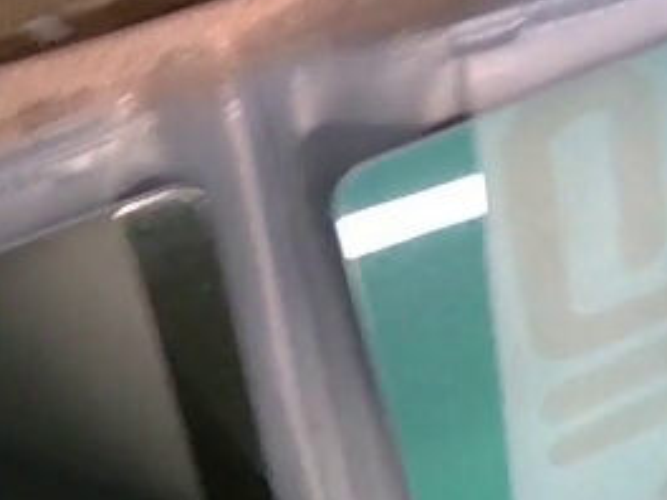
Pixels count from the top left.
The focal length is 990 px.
Operator: What's the depth of point (342, 478) in this frame? Reply in plain English.
Robot: Seen from the camera, point (342, 478) lies at a depth of 8.8 centimetres.
Operator: In three-dimensional space, how far apart are point (526, 109) and point (660, 46)? Reply in plain English.
Robot: The distance from point (526, 109) to point (660, 46) is 1.4 centimetres.
Operator: Depth reading at point (271, 291)? Reply in plain English.
Robot: Measured from the camera, point (271, 291) is 7.9 centimetres away.
Operator: Could you estimate how far point (120, 410) is from the camera? Reply in plain English.
Robot: Looking through the camera, point (120, 410) is about 7.8 centimetres away.
Operator: Depth estimate for point (218, 316), please. Reply in plain English.
Robot: The camera's distance to point (218, 316) comes out to 7.8 centimetres.
Operator: What distance separates point (332, 142) from the camera? Reply in plain English.
Robot: From where the picture was taken, point (332, 142) is about 7.7 centimetres away.
Operator: Need depth of point (660, 46) from the camera. Reply in plain English.
Robot: The distance from the camera to point (660, 46) is 8.7 centimetres.
Operator: Please report the distance between the lens and point (526, 109). Reply in plain English.
Robot: In camera coordinates, point (526, 109) has a depth of 8.2 centimetres.
